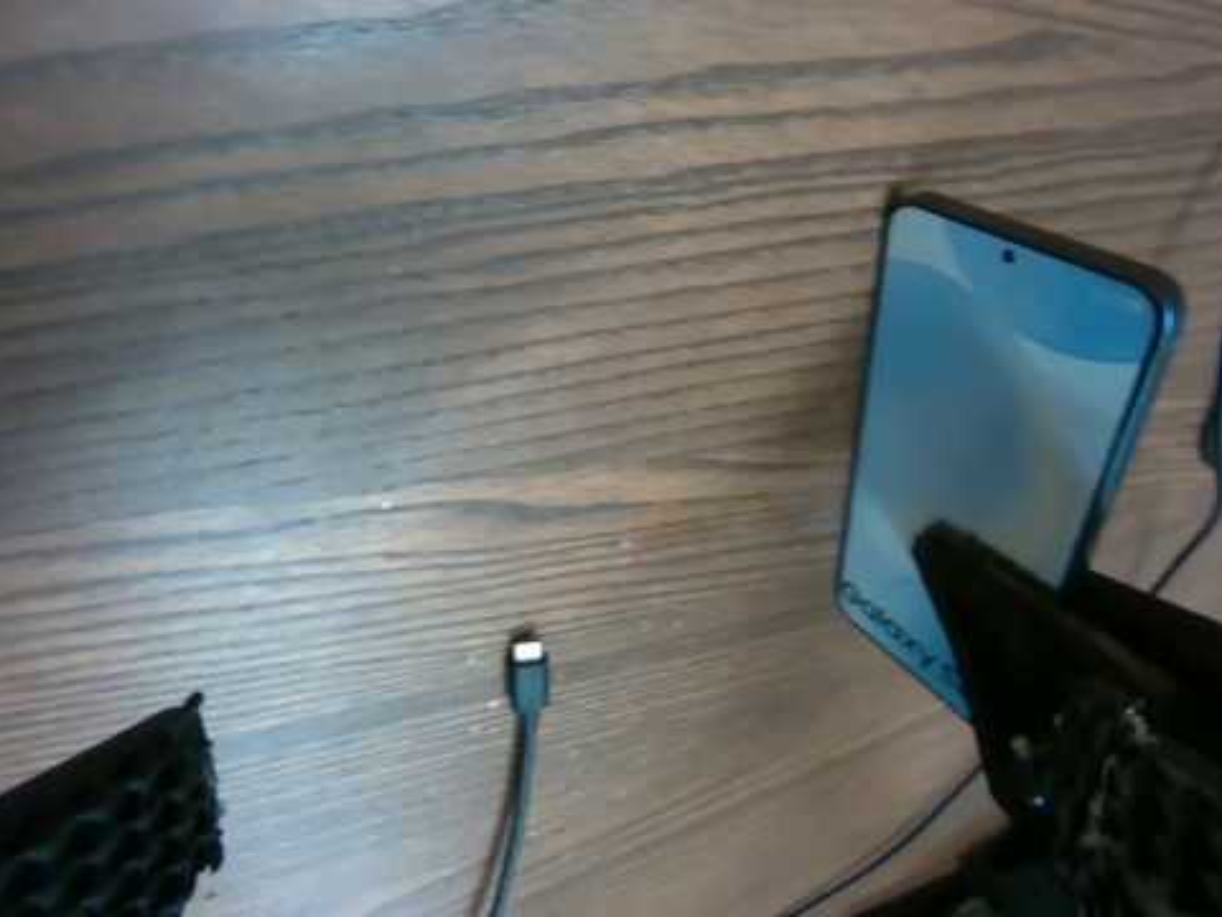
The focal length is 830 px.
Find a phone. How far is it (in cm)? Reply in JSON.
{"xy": [1027, 322], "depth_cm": 19.9}
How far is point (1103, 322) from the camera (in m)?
0.182
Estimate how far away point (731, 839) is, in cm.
37.8
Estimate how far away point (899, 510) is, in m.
0.259
